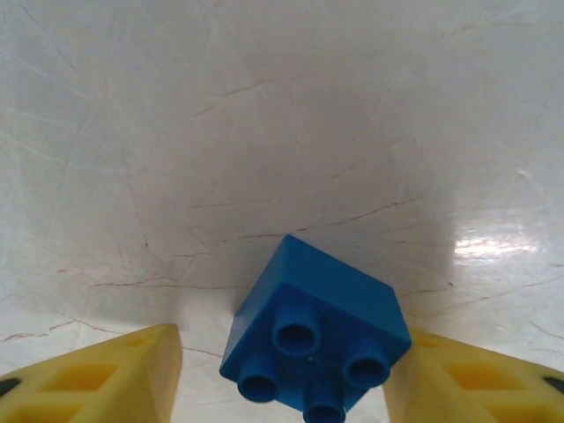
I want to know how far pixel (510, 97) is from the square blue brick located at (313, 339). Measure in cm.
They're about 6.1 centimeters apart.
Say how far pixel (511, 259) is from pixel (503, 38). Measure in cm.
Around 4.9 centimeters, point to point.
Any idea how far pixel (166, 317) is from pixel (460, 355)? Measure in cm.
Just about 7.5 centimeters.
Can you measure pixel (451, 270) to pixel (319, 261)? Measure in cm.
Just about 3.3 centimeters.
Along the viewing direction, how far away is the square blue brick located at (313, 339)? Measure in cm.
Somewhere near 6.6 centimeters.
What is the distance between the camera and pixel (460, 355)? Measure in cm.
About 7.1 centimeters.
